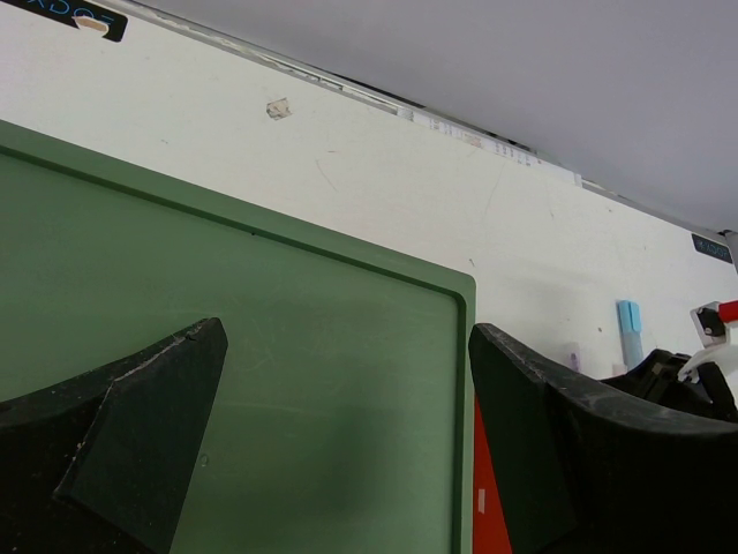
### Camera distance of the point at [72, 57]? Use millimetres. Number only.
391

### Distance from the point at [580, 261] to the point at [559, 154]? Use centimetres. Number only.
17.0

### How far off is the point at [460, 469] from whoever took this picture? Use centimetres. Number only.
17.4

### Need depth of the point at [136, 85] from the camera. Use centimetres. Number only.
40.8

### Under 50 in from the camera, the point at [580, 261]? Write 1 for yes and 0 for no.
1

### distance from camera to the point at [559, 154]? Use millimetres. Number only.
659

